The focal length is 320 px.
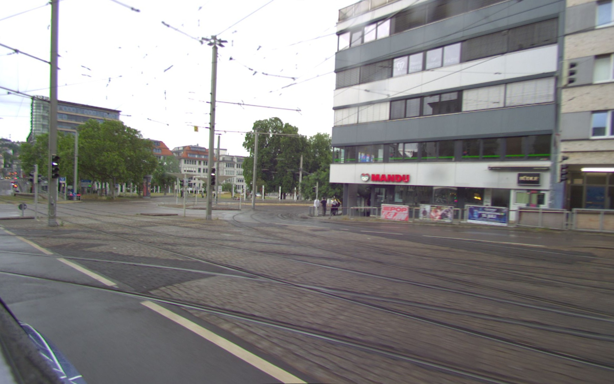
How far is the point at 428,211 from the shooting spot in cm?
1858

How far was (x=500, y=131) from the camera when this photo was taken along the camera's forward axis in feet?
61.9

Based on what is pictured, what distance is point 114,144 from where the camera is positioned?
2391 inches

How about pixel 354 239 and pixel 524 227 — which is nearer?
pixel 354 239

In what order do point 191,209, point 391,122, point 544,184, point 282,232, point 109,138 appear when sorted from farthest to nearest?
point 109,138, point 191,209, point 391,122, point 544,184, point 282,232

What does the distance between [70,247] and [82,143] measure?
5710 cm

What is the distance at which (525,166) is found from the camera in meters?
17.8

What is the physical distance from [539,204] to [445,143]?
38.6 ft

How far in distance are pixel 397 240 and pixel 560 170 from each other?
12.9 m

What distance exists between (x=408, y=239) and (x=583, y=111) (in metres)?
13.7

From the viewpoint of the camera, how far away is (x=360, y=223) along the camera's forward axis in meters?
18.9

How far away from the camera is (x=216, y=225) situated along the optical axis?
16.2 metres

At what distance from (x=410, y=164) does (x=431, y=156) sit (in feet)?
4.96

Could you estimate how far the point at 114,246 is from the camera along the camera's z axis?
8.69 m

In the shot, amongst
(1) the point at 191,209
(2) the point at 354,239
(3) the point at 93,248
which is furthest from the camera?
(1) the point at 191,209

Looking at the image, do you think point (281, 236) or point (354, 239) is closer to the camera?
point (354, 239)

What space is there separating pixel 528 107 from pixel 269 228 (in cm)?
1593

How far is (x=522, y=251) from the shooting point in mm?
8204

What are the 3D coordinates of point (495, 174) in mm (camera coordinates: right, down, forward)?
(11514, -924, 18990)

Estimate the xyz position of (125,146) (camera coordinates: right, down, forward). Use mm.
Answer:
(-33291, -8074, 59968)

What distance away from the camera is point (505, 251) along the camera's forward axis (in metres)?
8.06

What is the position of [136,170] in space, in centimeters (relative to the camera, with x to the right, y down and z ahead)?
(-3129, -384, 6035)

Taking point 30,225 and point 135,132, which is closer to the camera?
point 30,225
